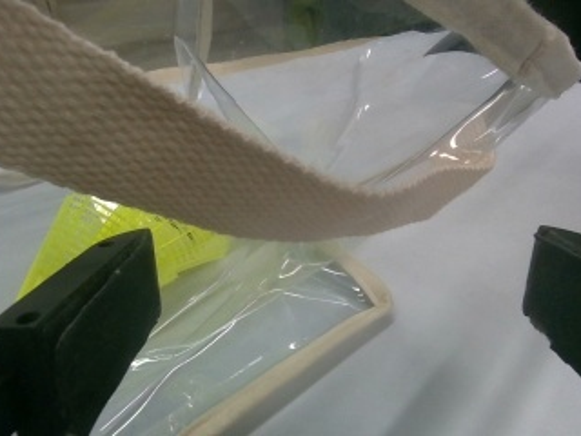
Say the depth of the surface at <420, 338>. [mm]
It's roughly 194mm from the lens.
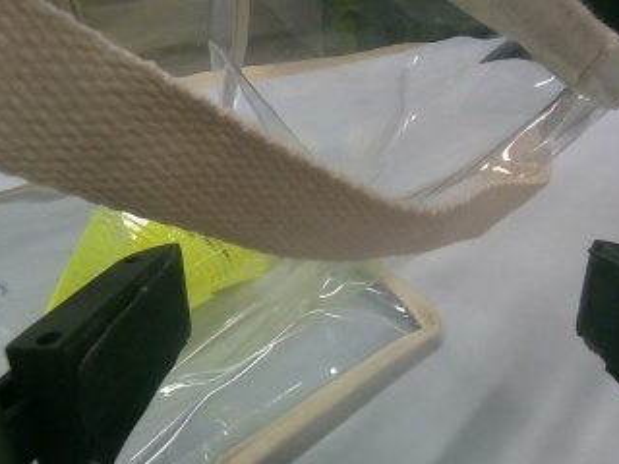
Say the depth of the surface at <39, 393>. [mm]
It's roughly 59mm from the lens.
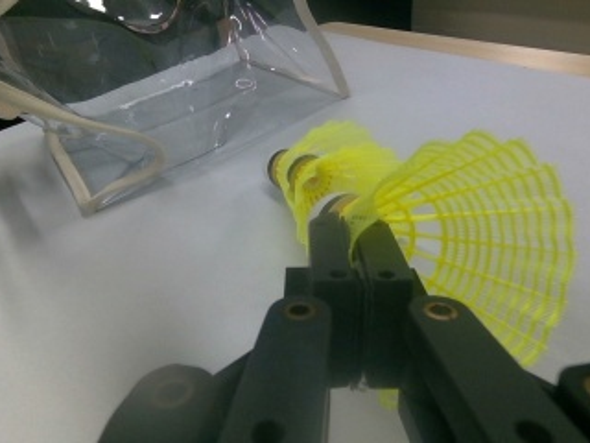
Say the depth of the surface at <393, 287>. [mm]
It's roughly 77mm from the lens.
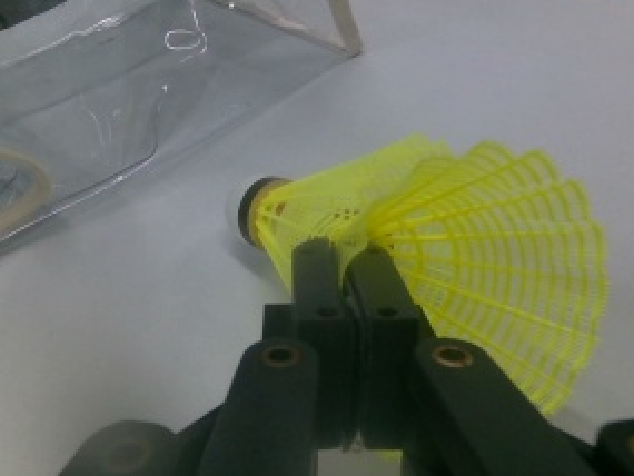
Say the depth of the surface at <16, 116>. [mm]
It's roughly 285mm from the lens.
